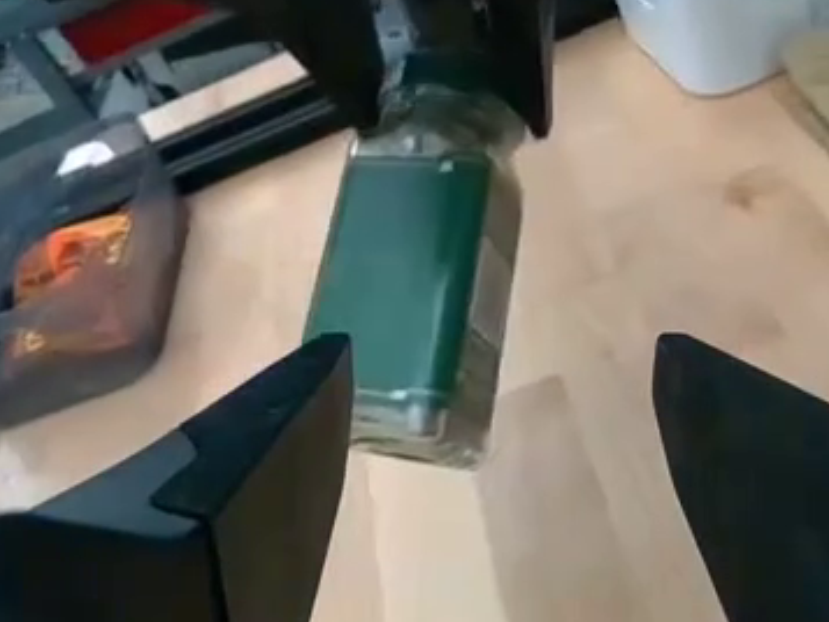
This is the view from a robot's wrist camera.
how much further forward from the fingertips to the green-labelled jar at (414, 293)
Answer in mm. A rough figure will do. Reply in plain English.
About 71 millimeters along the axis.

how far left-right is the green-labelled jar at (414, 293) relative to the hand
Answer in mm. A rough figure will do. Reply in plain English.
It's 16 millimeters left.

